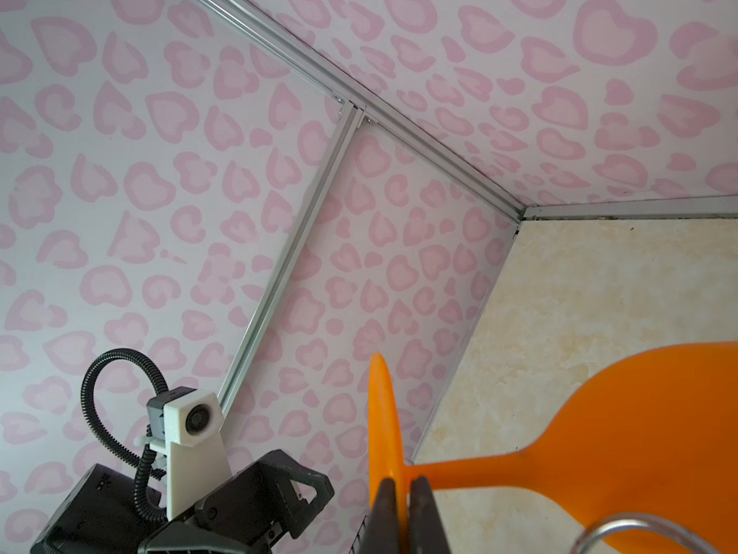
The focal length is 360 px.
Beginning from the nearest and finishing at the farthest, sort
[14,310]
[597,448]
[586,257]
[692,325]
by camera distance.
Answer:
[597,448] < [692,325] < [586,257] < [14,310]

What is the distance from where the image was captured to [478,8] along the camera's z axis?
0.373m

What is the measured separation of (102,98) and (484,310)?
2.381 ft

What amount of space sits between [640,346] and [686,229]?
0.483ft

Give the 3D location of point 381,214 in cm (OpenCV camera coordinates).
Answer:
(2.8, -11.5, 72.6)

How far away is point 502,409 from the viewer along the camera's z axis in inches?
22.16

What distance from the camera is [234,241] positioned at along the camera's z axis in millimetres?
671

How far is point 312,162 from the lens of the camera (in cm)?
68.1

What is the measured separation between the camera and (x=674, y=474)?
3.65 inches

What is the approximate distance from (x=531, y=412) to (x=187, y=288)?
60.5 centimetres

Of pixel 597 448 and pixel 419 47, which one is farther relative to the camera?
pixel 419 47

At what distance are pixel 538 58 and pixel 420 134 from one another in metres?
0.317

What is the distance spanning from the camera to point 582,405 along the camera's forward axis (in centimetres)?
11.7

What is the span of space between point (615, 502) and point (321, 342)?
2.169ft

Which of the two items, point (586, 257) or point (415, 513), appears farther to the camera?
point (586, 257)

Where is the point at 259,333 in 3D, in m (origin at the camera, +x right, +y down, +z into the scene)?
(-0.194, 0.098, 0.665)

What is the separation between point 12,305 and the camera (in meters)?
0.610

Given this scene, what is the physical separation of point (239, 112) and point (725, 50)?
63.0cm

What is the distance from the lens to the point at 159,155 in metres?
0.628

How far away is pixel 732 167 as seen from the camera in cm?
36.2

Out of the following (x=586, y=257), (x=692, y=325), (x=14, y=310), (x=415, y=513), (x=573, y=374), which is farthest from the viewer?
(x=14, y=310)

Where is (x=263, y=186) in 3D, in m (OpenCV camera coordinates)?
(-0.184, -0.149, 0.669)
